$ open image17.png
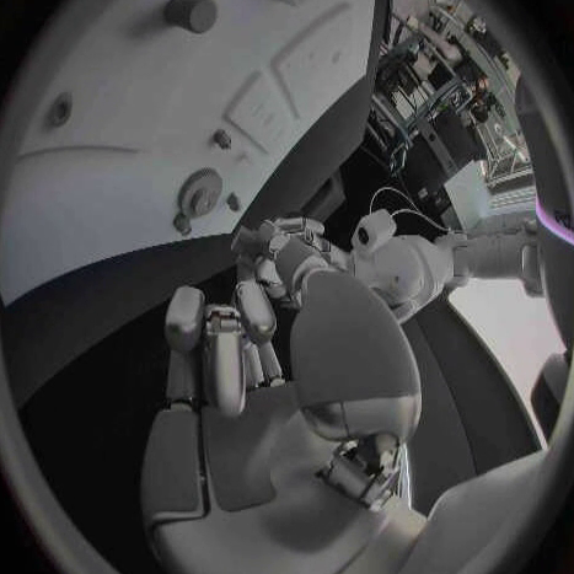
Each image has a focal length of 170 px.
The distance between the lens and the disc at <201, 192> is 16.6 cm.
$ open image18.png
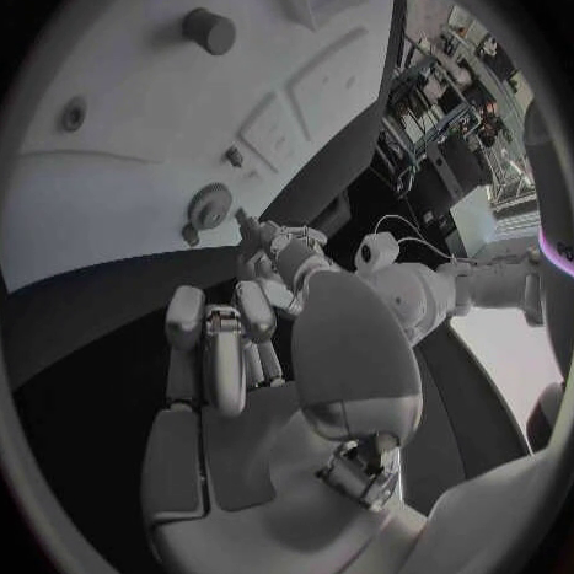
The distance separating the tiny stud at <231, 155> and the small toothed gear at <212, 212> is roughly 6.0 cm.
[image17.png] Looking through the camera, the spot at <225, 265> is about 49.8 cm away.
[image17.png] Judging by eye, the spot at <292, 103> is 16.4 cm from the camera.
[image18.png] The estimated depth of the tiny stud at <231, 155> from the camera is 14.7 cm.
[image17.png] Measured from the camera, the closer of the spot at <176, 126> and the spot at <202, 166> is the spot at <176, 126>.
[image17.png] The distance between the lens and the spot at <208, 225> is 25.9 cm.
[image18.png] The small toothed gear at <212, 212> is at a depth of 18.0 cm.
